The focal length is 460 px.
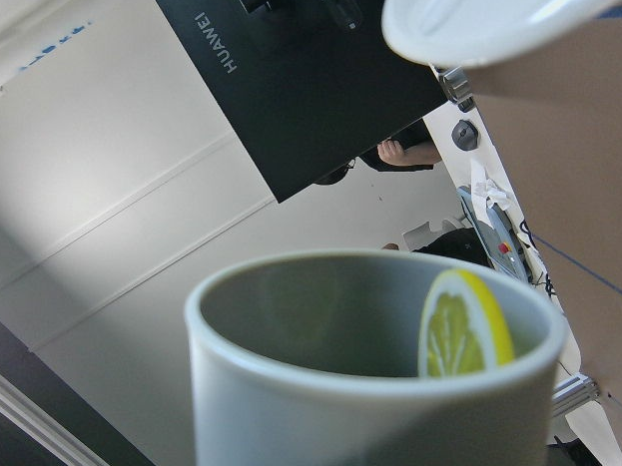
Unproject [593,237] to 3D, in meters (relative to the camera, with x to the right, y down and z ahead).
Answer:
(0.382, 0.007, 0.621)

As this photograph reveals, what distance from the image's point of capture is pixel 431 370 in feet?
0.454

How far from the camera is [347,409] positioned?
3.23 inches

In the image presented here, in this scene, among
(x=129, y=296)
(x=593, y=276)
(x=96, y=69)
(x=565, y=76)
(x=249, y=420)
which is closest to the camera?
(x=249, y=420)

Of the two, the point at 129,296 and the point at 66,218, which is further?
the point at 129,296

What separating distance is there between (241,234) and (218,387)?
271.7 centimetres

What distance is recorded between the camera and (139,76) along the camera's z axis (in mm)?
2483

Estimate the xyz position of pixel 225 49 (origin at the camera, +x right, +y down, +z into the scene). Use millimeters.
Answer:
(-135, -290, 728)

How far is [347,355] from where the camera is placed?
14.9 cm

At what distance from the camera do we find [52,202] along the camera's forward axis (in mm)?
2621

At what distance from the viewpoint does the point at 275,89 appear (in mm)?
731

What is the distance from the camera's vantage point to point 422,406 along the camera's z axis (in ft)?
0.271

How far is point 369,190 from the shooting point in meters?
2.779

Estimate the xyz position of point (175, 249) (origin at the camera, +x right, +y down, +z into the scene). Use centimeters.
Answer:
(-81.2, 10.2, 276.6)

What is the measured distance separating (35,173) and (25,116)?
0.308 metres

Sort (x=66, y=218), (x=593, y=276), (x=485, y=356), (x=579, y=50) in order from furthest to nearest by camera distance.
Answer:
(x=66, y=218) → (x=593, y=276) → (x=579, y=50) → (x=485, y=356)

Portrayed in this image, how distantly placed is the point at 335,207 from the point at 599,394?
76.33 inches

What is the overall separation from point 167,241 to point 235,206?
45.9cm

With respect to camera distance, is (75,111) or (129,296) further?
(129,296)

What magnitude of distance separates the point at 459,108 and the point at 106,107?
209.9 cm

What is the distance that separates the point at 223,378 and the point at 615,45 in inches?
17.47

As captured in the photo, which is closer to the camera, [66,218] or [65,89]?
[65,89]

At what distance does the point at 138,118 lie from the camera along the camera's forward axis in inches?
99.93
